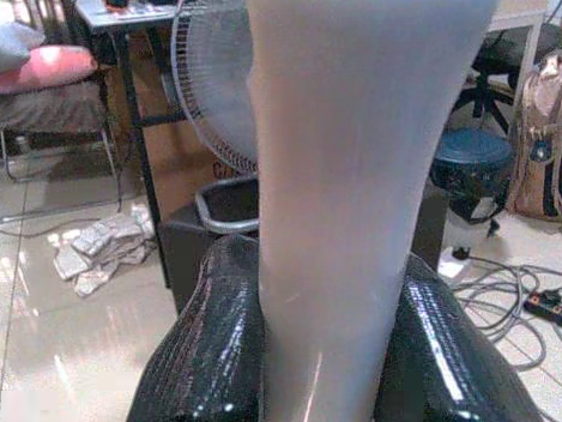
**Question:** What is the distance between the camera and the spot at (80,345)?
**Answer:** around 110.2 cm

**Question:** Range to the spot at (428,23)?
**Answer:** around 6.2 cm

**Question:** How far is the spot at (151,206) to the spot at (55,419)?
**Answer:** around 48.9 cm

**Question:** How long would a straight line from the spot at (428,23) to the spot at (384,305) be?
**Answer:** around 3.7 cm

